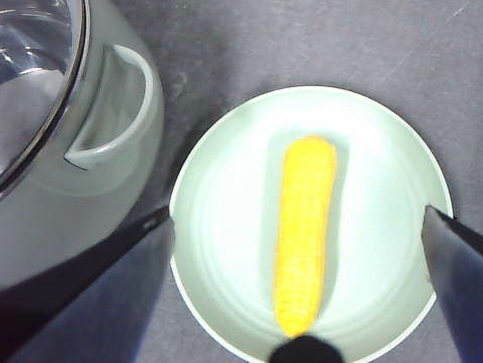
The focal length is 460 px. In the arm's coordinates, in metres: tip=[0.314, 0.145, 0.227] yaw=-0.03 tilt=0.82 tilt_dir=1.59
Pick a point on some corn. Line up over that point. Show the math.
Corn: at (309, 160)
Going straight down, the gripper lands at: (310, 289)
Error right in the picture ≈ -0.001 m
Error up in the picture ≈ 0.085 m
Picture right, in the arm's axes = (cos(yaw), sin(yaw)) = (cos(-0.03), sin(-0.03)) = (1.000, -0.030)
Picture up, in the arm's axes = (-sin(yaw), cos(yaw)) = (0.030, 1.000)
Move = error right * picture right + error up * picture up = -0.001 * (1.000, -0.030) + 0.085 * (0.030, 1.000) = (0.002, 0.085) m
New position = tip + move = (0.314, 0.145) + (0.002, 0.085) = (0.316, 0.230) m
Distance to move = sqrt(0.002^2 + 0.085^2) = 0.085 m
Already lined up (within 0.02 m)? 0.085 >= 0.02, so no
